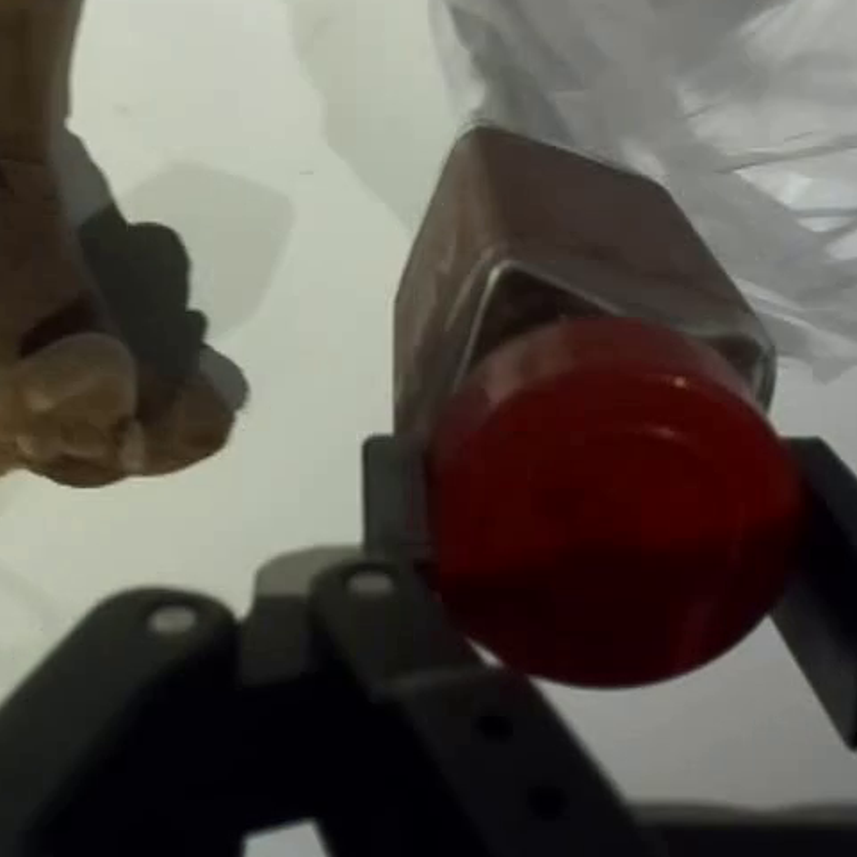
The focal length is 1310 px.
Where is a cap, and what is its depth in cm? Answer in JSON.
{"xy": [613, 476], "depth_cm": 14.5}
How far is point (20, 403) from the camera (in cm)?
36.3
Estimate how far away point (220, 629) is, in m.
0.117
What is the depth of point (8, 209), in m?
0.376
